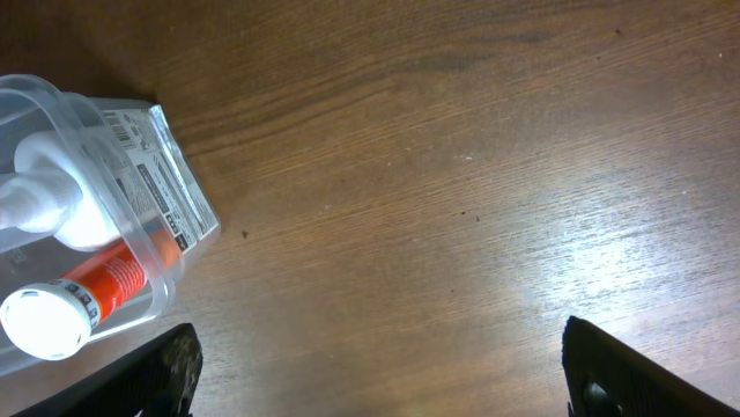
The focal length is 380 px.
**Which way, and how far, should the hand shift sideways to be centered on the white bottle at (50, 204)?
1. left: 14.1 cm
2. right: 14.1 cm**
1

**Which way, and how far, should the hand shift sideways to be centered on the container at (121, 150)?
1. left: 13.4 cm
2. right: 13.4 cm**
1

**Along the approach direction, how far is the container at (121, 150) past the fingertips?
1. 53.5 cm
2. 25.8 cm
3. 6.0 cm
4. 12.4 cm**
4

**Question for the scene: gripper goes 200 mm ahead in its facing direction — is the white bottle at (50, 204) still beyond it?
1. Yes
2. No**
2

